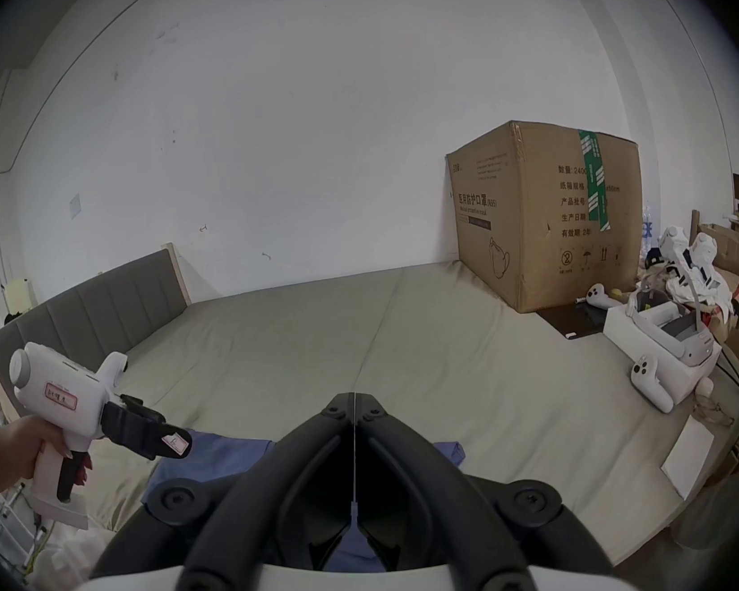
Q: Depth of point (493, 245) from the viewer, in inches?
A: 29.5
Q: Let me know the depth of point (354, 183). [inches]
A: 42.1
Q: Depth estimate for point (184, 168), please. [inches]
A: 39.5
Q: Quick sanity check: point (162, 286) more than 60 in out from the camera? Return a boolean.
A: False
Q: what is distance of point (315, 429) to the camera
[inches]
A: 3.1
Q: Looking at this photo, is point (459, 314) or point (237, 427) farther from where the picture was taken?
A: point (459, 314)
